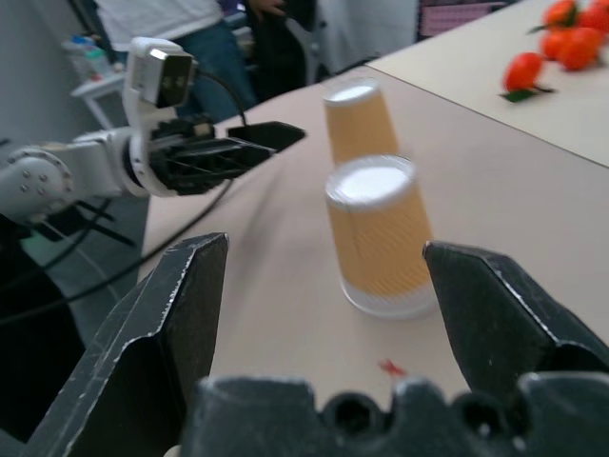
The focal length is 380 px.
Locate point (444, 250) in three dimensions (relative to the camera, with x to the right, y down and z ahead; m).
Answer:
(0.035, 0.006, 0.091)

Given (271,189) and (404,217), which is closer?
(404,217)

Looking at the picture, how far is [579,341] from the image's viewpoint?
0.193 ft

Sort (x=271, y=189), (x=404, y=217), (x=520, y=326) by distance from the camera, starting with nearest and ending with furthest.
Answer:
(x=520, y=326), (x=404, y=217), (x=271, y=189)

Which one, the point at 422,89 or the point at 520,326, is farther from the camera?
the point at 422,89

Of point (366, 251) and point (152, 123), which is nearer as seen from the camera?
point (366, 251)

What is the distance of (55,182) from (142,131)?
0.309 feet

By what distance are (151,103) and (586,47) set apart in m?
0.475

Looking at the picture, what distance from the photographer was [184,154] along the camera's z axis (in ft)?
0.935

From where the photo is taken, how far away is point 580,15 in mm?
473

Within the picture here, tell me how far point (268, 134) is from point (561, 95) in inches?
12.80

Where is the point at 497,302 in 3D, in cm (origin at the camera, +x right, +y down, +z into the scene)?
(3.7, 1.4, 7.0)

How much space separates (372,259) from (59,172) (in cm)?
27.2

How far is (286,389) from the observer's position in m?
0.052

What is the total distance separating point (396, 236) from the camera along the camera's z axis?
8.66 inches

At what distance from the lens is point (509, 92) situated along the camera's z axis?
1.447 ft

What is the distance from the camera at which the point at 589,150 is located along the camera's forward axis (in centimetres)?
31.3

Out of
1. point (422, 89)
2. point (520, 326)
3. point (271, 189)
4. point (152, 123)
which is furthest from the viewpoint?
point (422, 89)

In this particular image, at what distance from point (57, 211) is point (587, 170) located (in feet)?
1.474

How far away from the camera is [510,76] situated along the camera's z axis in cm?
41.5

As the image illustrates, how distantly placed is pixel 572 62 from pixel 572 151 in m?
0.184

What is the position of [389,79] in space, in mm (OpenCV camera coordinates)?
(145, -236, 600)

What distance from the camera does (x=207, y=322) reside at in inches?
3.19
